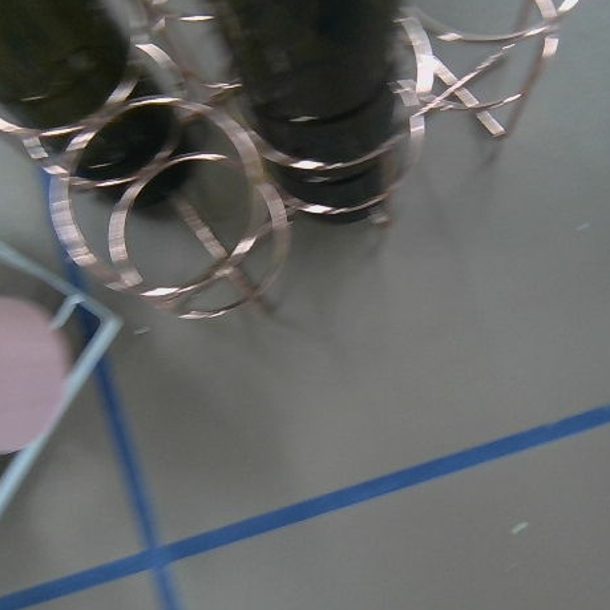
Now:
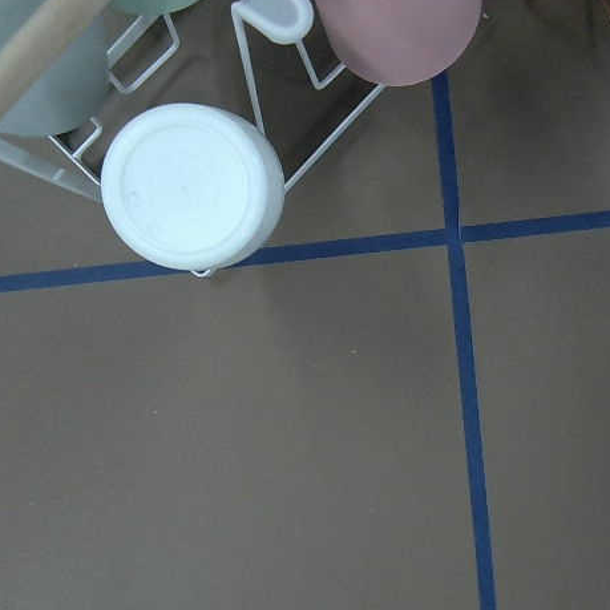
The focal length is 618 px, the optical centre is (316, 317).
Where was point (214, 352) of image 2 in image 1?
out of view
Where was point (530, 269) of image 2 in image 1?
[240, 579]
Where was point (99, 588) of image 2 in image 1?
out of view
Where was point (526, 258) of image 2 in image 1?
[234, 568]
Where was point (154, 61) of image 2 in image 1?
out of view
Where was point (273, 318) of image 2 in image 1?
out of view
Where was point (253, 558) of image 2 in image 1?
out of view
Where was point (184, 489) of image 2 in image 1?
out of view
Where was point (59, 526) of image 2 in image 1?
out of view
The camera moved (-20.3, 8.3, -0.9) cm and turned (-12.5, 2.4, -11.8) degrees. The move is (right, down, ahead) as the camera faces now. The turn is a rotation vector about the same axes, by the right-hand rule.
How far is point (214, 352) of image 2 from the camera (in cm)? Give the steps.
Match in image 1: out of view, so can't triangulate
Depth ≈ 37.1 cm
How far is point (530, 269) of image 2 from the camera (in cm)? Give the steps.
Match in image 1: (240, 579)
Lens distortion: small
Corrected for the turn = (240, 579) rotated by (12.5, -2.4, 11.8) degrees = (183, 411)
Shift in x = 183 - 530 = -347 px
Pixels from centre = 183 - 316 = -133 px
Depth = (focal length × move right - pixels from centre × move ahead) / shift = (618 × (-20.3) - (-133) × (-0.9)) / (-347) = (-12545.4 - 119.7) / (-347) = -12665.1 / (-347) = 36.5 cm
